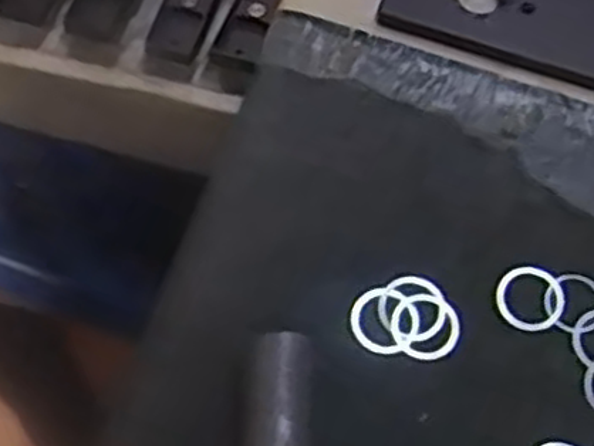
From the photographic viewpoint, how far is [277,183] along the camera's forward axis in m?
0.38

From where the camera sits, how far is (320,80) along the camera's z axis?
401 millimetres

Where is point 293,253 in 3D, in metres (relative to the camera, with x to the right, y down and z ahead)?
(-0.001, 0.012, 0.370)

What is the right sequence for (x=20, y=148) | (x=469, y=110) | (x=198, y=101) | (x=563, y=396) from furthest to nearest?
1. (x=20, y=148)
2. (x=198, y=101)
3. (x=469, y=110)
4. (x=563, y=396)

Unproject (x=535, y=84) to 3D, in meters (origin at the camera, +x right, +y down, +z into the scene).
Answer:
(0.100, -0.058, 0.401)

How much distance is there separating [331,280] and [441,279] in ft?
0.14

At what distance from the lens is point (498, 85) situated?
40.1 cm

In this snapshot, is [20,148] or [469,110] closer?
[469,110]

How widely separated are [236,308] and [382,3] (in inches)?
5.86

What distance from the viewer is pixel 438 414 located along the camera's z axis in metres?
0.34

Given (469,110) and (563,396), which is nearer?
(563,396)

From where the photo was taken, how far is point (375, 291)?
1.185 feet

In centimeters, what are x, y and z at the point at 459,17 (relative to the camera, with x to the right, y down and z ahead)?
(6.9, -8.7, 40.7)

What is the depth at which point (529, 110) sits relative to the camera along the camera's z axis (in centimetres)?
39.9

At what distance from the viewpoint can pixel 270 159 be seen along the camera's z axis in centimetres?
38.6

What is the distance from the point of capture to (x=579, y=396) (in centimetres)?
35.0

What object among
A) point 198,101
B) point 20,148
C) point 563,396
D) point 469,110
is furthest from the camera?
point 20,148

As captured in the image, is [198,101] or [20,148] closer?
[198,101]

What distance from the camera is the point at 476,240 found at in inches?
14.62

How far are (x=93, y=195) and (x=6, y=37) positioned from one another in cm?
24.7

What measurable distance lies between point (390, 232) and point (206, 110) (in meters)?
0.21

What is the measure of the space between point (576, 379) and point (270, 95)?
0.542ft

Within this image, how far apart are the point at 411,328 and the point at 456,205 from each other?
0.06 meters
